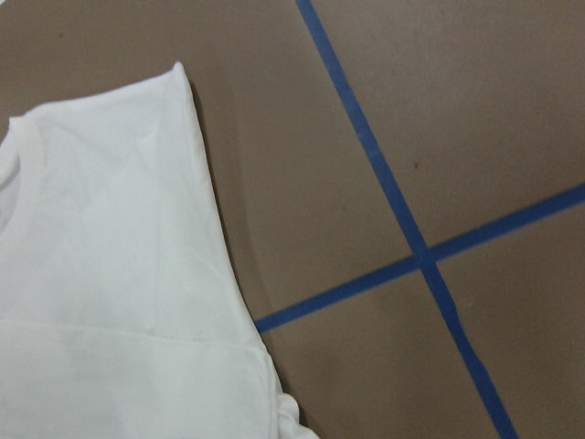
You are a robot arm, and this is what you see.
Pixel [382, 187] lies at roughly 28 cm from the camera.
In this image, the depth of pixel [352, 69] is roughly 29 cm.
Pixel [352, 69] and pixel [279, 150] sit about 8 cm from each other.
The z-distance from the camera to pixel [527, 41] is 26 cm.
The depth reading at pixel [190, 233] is 33 cm.
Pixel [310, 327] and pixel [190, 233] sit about 12 cm from each other.
